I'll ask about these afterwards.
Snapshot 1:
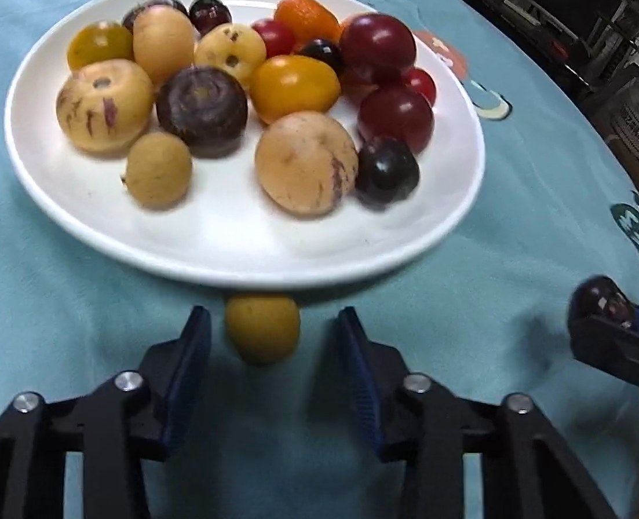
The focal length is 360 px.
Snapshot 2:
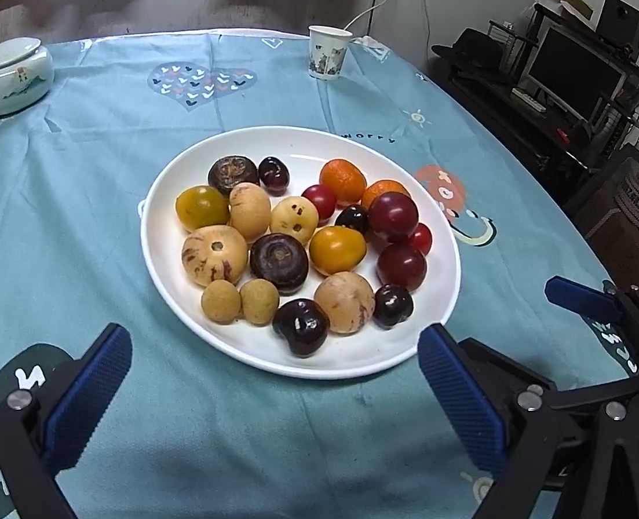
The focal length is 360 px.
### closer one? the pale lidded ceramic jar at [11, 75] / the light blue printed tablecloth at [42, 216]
the light blue printed tablecloth

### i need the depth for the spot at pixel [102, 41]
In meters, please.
0.487 metres

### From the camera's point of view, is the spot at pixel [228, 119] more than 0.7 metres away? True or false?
false

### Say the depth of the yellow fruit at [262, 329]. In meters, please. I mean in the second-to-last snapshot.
0.110 metres

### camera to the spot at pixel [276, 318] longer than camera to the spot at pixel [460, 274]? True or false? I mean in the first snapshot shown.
false

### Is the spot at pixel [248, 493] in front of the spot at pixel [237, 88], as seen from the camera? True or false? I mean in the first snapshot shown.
true

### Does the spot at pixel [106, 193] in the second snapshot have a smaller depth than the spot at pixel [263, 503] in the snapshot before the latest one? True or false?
false

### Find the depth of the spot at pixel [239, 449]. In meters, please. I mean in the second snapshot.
0.184 metres

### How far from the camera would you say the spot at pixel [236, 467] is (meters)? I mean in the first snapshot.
0.101 metres

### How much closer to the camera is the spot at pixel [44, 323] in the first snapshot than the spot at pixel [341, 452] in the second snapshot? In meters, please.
0.097 metres

